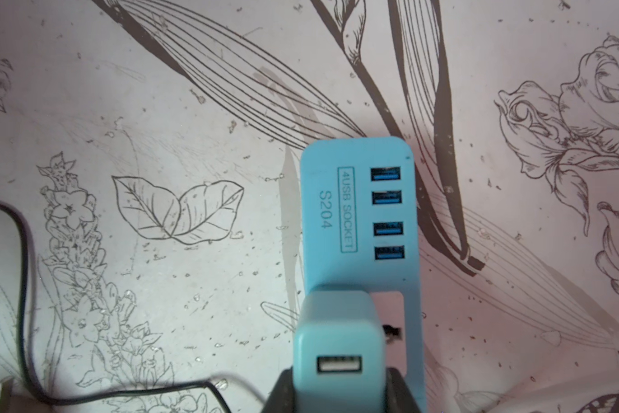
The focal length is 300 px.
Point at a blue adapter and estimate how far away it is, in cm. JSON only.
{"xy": [338, 338], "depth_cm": 8.3}
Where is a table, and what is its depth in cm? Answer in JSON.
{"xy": [101, 89], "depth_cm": 15.6}
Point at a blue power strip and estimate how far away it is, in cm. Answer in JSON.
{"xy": [359, 221], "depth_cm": 12.8}
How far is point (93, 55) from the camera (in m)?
0.156
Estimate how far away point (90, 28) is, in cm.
15.6
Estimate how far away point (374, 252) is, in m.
0.128
